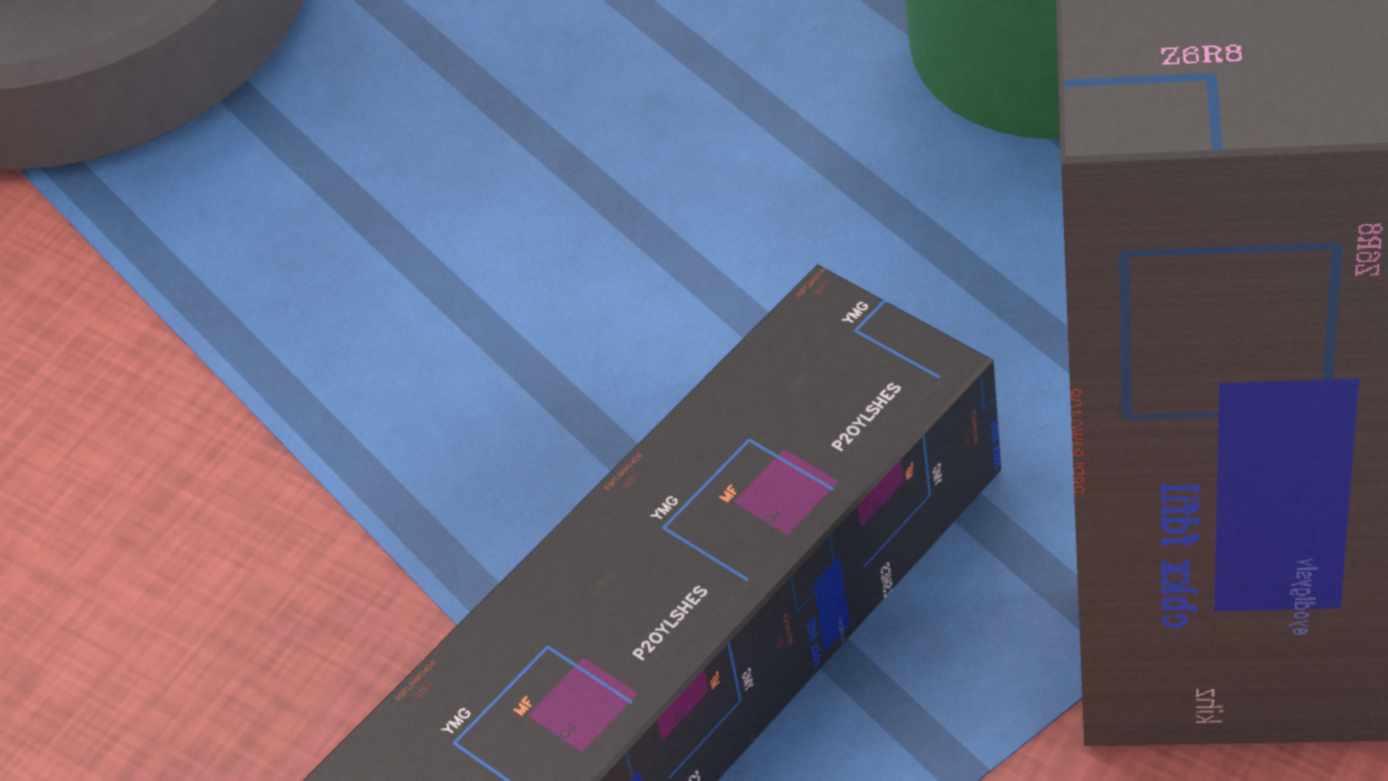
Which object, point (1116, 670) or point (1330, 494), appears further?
point (1116, 670)

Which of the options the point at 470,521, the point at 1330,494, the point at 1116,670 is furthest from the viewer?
the point at 470,521

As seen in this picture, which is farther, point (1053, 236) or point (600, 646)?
point (1053, 236)

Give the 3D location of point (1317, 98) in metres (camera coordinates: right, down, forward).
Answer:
(0.095, -0.044, 0.448)

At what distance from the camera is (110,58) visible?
2.257 ft

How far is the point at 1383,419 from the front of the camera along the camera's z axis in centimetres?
49.1

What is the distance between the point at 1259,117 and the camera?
1.466 feet

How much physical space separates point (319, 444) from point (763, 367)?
0.363ft

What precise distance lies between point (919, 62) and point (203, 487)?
0.193 m

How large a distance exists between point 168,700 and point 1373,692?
0.244 metres

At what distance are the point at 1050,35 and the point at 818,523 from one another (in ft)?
0.471

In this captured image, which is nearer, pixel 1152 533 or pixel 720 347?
pixel 1152 533

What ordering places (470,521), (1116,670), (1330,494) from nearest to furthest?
1. (1330,494)
2. (1116,670)
3. (470,521)

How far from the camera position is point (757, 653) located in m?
0.569

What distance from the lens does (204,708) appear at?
609 mm

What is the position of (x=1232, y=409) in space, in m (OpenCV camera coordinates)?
(0.090, 0.003, 0.491)

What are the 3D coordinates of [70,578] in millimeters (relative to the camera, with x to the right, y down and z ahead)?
(-134, 40, 635)

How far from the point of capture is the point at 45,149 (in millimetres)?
703

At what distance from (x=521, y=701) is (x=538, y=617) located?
0.019 m

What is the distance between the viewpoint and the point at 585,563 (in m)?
0.571

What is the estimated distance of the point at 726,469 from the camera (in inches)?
22.90

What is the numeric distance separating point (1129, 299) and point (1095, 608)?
0.087 meters

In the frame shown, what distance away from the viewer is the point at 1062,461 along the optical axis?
620mm
